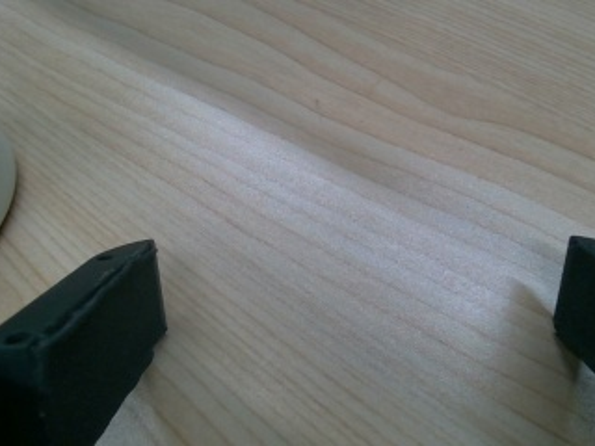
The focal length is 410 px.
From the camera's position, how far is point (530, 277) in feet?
0.324

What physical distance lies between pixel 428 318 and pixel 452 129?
0.060 metres

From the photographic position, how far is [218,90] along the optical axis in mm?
133

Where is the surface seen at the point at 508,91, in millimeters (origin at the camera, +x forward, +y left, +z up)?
(127, -69, 43)

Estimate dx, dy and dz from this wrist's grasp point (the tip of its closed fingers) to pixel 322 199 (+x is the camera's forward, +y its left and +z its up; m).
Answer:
(0.001, 0.009, 0.013)

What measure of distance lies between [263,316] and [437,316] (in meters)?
0.042

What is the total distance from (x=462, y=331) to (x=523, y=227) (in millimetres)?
35

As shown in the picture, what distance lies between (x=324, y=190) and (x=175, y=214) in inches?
1.63

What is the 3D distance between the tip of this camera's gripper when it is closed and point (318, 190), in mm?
19

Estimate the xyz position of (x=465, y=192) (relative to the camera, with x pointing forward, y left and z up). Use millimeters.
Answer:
(111, -48, 9)

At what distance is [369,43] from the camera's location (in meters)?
0.140

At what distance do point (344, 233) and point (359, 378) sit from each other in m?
0.037

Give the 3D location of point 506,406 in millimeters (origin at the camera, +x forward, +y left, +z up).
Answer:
(86, -46, -41)

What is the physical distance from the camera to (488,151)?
0.117 m

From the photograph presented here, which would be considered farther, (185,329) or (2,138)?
(2,138)

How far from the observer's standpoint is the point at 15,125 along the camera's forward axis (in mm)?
131

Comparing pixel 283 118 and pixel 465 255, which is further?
pixel 283 118

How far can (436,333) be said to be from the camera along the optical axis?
9.4cm

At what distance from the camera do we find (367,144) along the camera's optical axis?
12.0 cm

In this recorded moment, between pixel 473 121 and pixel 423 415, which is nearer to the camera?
pixel 423 415

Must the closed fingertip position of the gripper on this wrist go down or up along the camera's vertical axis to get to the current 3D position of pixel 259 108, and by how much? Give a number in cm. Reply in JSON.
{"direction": "up", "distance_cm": 4.3}

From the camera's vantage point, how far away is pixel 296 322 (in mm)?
98

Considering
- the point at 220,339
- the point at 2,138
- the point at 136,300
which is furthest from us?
the point at 2,138

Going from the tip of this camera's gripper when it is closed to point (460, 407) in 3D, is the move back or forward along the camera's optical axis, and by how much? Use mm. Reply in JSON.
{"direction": "back", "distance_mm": 25}

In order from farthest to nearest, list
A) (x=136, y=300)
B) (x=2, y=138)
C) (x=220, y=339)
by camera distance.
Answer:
1. (x=2, y=138)
2. (x=220, y=339)
3. (x=136, y=300)

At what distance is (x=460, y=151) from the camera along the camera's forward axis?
11.7 centimetres

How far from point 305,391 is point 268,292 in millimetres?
25
